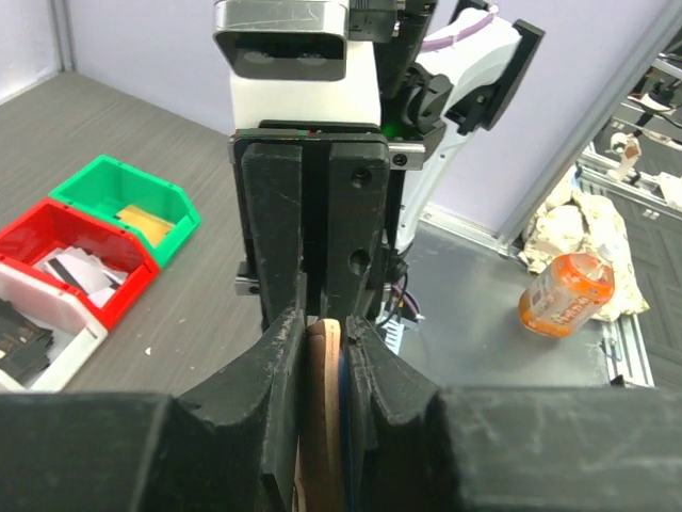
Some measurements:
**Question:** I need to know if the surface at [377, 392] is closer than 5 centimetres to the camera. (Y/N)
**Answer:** N

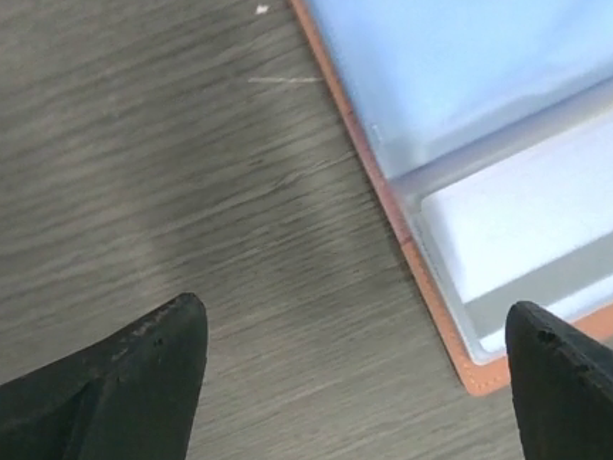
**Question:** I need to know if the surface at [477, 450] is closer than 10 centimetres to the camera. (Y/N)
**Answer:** N

